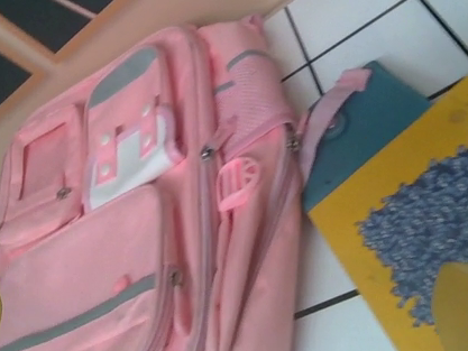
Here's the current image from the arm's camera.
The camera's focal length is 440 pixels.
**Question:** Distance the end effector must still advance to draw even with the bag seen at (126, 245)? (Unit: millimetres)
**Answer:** 188 mm

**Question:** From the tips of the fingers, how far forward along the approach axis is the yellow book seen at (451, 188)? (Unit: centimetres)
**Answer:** 12.9 cm

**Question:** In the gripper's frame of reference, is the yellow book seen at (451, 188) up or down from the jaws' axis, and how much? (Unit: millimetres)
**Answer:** down: 64 mm

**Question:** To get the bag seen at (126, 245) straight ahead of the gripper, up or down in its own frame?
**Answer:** down

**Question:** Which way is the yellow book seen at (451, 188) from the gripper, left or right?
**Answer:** right

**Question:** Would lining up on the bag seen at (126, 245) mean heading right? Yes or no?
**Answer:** no

